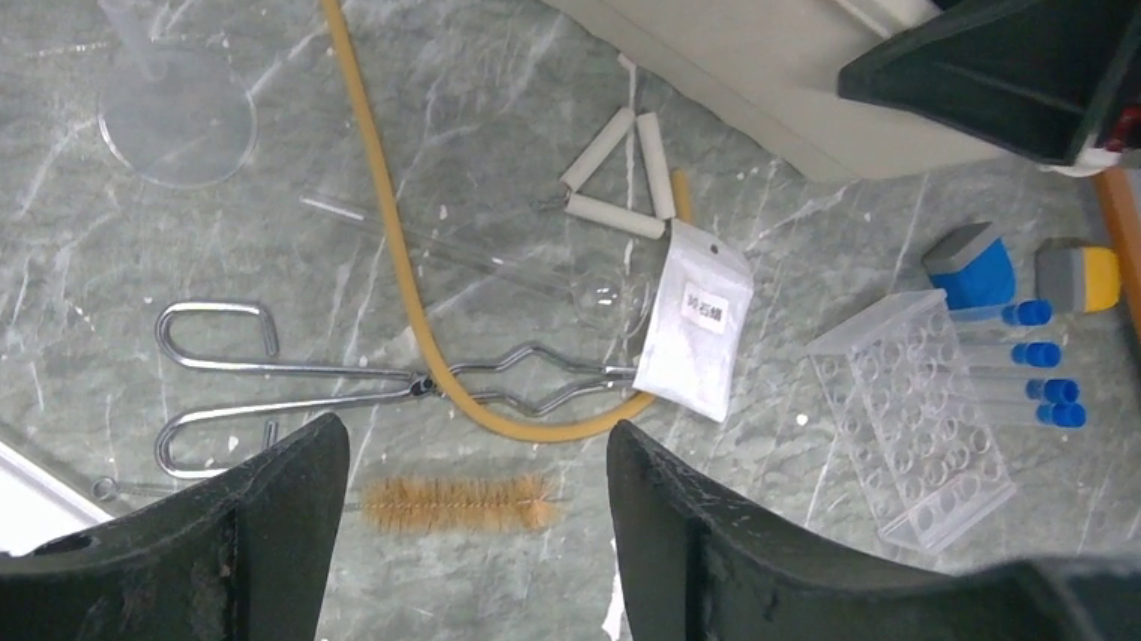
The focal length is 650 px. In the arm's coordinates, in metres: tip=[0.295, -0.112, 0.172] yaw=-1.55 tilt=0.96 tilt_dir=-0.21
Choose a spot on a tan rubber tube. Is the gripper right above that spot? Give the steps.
Tan rubber tube: at (520, 430)
Going straight down, the gripper lands at: (384, 398)
Gap right in the image ~ 0.068 m
Gap up in the image ~ -0.015 m
Image right, in the arm's axes = (cos(yaw), sin(yaw)) = (cos(-1.55), sin(-1.55)) = (0.021, -1.000)
Image up, in the arm's axes = (-sin(yaw), cos(yaw)) = (1.000, 0.021)
Move = gap right * image right + gap up * image up = 0.068 * (0.021, -1.000) + (-0.015) * (1.000, 0.021) = (-0.014, -0.068) m
New position = tip + move = (0.295, -0.112) + (-0.014, -0.068) = (0.281, -0.180) m
Distance to move = sqrt((-0.014)**2 + (-0.068)**2) = 0.069 m
Lined up (within 0.02 m)? 0.069 >= 0.02, so no
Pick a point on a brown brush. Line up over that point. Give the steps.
Brown brush: at (409, 505)
Going straight down, the gripper lands at: (384, 398)
Gap right in the image ~ 0.011 m
Gap up in the image ~ -0.048 m
Image right, in the arm's axes = (cos(yaw), sin(yaw)) = (cos(-1.55), sin(-1.55)) = (0.021, -1.000)
Image up, in the arm's axes = (-sin(yaw), cos(yaw)) = (1.000, 0.021)
Move = gap right * image right + gap up * image up = 0.011 * (0.021, -1.000) + (-0.048) * (1.000, 0.021) = (-0.048, -0.012) m
New position = tip + move = (0.295, -0.112) + (-0.048, -0.012) = (0.247, -0.124) m
Distance to move = sqrt((-0.048)**2 + (-0.012)**2) = 0.049 m
Already lined up (within 0.02 m)? 0.049 >= 0.02, so no
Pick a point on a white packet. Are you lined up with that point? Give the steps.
White packet: at (704, 279)
Going straight down, the gripper lands at: (384, 398)
Gap right in the image ~ 0.164 m
Gap up in the image ~ 0.063 m
Image right, in the arm's axes = (cos(yaw), sin(yaw)) = (cos(-1.55), sin(-1.55)) = (0.021, -1.000)
Image up, in the arm's axes = (-sin(yaw), cos(yaw)) = (1.000, 0.021)
Move = gap right * image right + gap up * image up = 0.164 * (0.021, -1.000) + 0.063 * (1.000, 0.021) = (0.066, -0.163) m
New position = tip + move = (0.295, -0.112) + (0.066, -0.163) = (0.361, -0.275) m
Distance to move = sqrt(0.066**2 + (-0.163)**2) = 0.176 m
Lined up (within 0.02 m)? 0.176 >= 0.02, so no
